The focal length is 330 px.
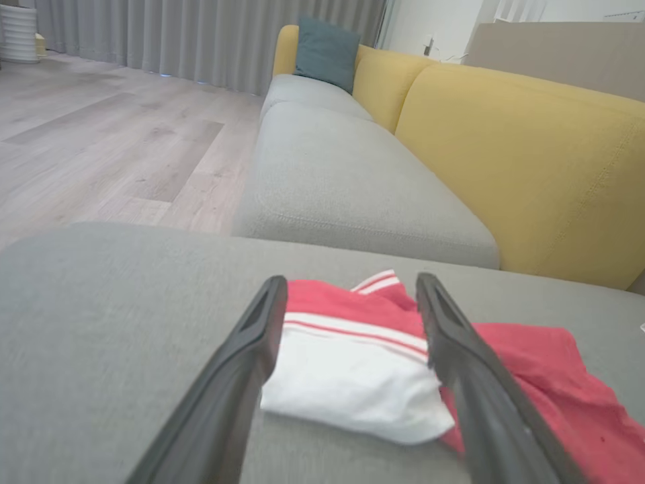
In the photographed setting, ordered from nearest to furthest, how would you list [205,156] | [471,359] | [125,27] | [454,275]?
[471,359], [454,275], [205,156], [125,27]

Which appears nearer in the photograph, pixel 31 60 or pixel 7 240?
pixel 7 240

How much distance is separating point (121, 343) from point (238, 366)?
23.7 cm

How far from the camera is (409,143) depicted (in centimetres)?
138.4

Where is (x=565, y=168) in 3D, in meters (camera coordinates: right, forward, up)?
(0.488, 0.620, 0.149)

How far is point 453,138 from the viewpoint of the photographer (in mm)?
1046

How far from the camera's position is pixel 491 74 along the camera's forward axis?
989 millimetres

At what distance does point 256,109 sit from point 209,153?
1.339m

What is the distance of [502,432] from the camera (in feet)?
0.177

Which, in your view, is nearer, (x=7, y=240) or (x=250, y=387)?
(x=250, y=387)

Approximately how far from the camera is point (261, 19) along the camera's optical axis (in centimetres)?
316.5

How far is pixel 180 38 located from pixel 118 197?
2732mm

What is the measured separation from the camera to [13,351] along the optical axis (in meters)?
0.241

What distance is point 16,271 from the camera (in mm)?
317

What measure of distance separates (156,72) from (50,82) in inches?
49.17

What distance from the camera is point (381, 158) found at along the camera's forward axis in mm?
933

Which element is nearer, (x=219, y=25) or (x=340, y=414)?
(x=340, y=414)

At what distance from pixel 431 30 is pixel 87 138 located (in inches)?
80.51

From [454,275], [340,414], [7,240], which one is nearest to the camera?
[340,414]

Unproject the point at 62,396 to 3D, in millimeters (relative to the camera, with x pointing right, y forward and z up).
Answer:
(-171, 217, -102)

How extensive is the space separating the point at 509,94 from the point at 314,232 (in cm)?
67.7

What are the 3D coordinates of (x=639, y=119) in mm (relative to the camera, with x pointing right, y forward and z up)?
(575, 540, 226)

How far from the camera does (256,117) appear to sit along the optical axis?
2.621m
